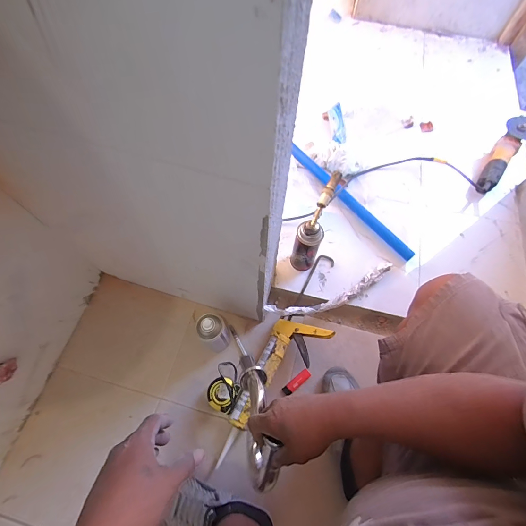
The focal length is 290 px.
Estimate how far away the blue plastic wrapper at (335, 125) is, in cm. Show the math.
Edge pixels: (333, 105), (341, 144)
Physical size ~ 13.7 cm
Size in the image = sqrt((341 - 333)**2 + (144 - 105)**2) = 40 px
Depth = focal length * physical size / size in the image = 290 * 13.7 / 40 = 99.3 cm
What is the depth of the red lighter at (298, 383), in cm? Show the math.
Edge pixels: (283, 394), (309, 371)
Physical size ~ 8.5 cm
Size in the image = sqrt((309 - 283)**2 + (394 - 371)**2) = 35 px
Depth = focal length * physical size / size in the image = 290 * 8.5 / 35 = 70.4 cm
